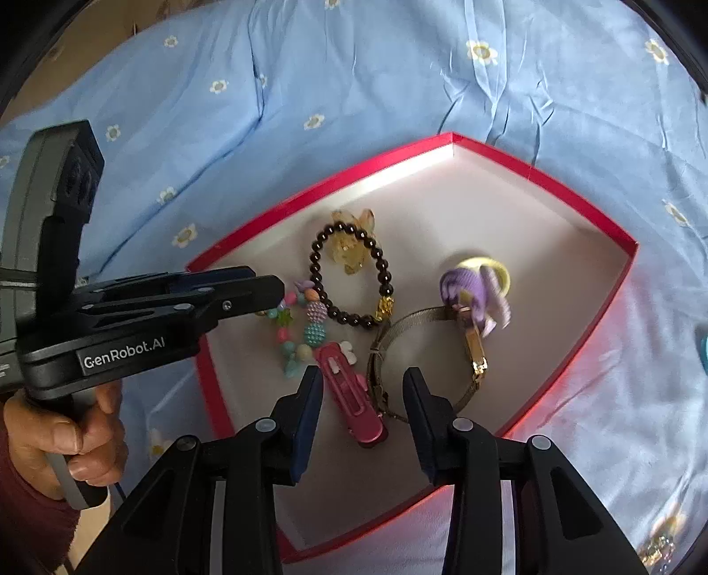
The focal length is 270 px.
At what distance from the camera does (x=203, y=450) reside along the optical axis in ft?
0.215

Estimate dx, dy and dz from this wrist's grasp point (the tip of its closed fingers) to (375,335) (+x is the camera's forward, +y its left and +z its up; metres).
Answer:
(0.022, -0.007, 0.019)

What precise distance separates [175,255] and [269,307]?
27.3cm

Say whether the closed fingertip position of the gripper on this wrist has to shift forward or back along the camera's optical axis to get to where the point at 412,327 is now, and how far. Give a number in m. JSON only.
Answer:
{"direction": "forward", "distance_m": 0.020}

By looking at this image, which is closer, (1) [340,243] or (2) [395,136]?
(1) [340,243]

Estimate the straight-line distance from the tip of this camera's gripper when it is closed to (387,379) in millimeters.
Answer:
15

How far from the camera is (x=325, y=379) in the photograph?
0.139 meters

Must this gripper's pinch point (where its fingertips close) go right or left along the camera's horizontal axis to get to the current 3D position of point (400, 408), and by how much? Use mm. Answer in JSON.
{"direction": "right", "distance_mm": 19}

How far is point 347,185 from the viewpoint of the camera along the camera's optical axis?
220mm

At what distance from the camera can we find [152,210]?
0.440 meters

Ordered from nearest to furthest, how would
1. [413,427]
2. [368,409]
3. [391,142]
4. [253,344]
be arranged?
[413,427] → [368,409] → [253,344] → [391,142]

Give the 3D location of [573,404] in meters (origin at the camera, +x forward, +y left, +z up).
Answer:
(0.101, -0.110, -0.052)

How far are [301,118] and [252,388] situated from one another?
0.532 m

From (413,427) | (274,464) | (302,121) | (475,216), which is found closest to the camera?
(274,464)

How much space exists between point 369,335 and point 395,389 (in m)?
0.035

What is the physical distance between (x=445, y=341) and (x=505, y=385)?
1.60 inches

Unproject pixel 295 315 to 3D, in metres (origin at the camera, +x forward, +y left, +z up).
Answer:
(0.165, 0.040, -0.007)

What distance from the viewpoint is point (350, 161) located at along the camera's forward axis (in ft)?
1.027

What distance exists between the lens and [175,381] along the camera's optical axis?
161 millimetres

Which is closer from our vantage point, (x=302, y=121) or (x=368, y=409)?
(x=368, y=409)

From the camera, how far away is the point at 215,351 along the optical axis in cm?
16.3

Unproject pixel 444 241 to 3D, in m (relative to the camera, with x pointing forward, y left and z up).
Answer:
(0.183, -0.060, 0.044)

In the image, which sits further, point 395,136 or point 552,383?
point 395,136

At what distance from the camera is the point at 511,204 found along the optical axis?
19.3 cm

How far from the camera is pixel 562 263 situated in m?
0.150

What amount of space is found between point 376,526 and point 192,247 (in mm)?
358

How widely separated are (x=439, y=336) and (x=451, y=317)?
12 millimetres
